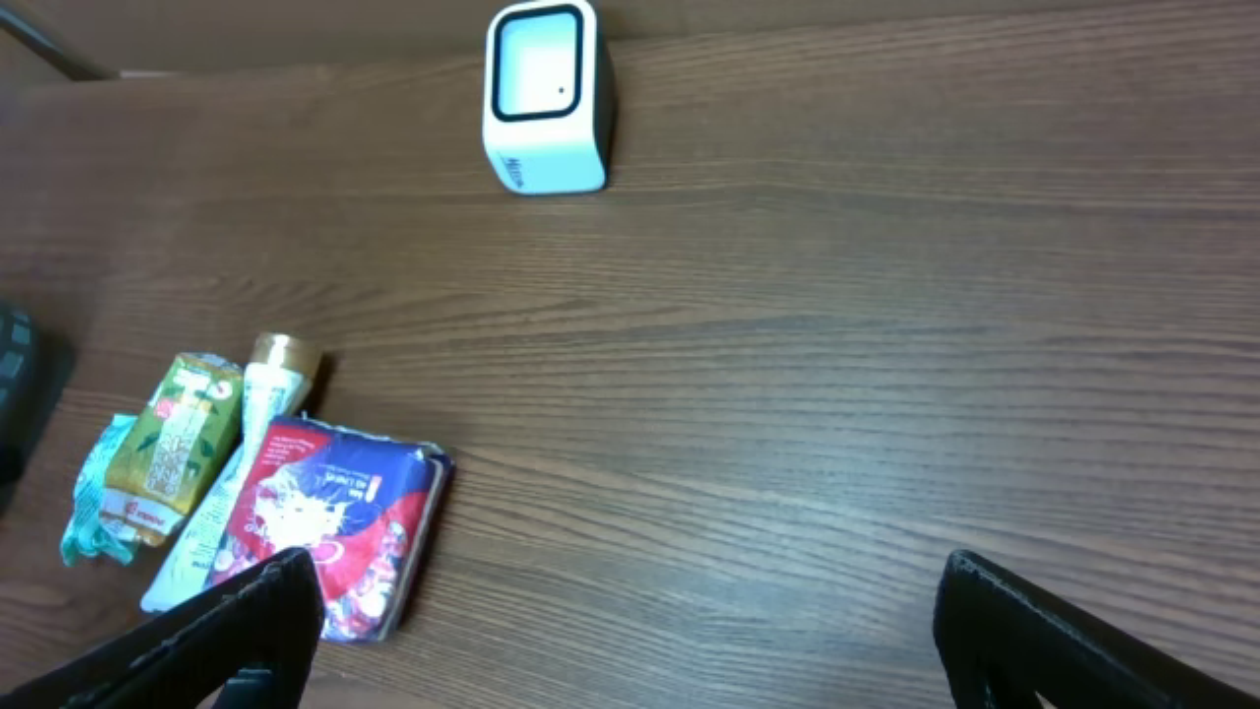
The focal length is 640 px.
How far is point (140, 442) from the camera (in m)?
0.47
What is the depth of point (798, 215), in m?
0.45
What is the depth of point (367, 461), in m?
0.41
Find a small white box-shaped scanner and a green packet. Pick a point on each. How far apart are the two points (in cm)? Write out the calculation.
Small white box-shaped scanner: pixel (548, 115), depth ≈ 46.4 cm
Green packet: pixel (164, 469), depth ≈ 47.3 cm
Offset in the image plane ≈ 38.8 cm
Depth offset = 47.3 − 46.4 = 0.9 cm
Straight-line distance = √(offset in the image plane² + depth offset²) = √(38.8² + 0.9²) = 38.8 cm
